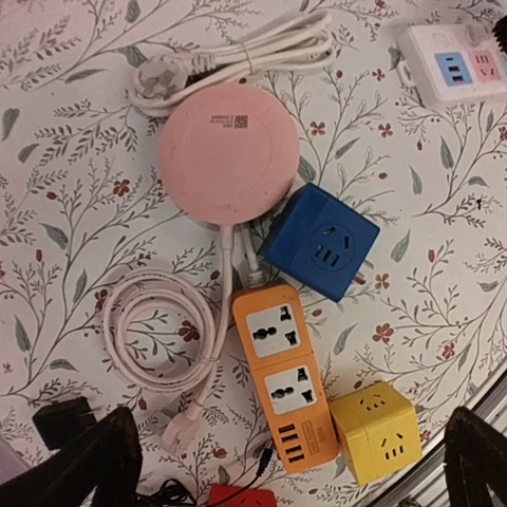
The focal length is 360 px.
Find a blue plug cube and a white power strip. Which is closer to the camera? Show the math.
Blue plug cube: at (320, 240), depth ≈ 22.9 cm
White power strip: at (456, 62), depth ≈ 28.8 cm
Depths: 22.9 < 28.8
Closer to the camera: blue plug cube
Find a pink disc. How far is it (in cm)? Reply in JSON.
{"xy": [228, 143], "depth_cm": 23.8}
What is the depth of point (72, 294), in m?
0.26
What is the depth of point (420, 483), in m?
0.32
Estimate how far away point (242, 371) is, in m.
0.28
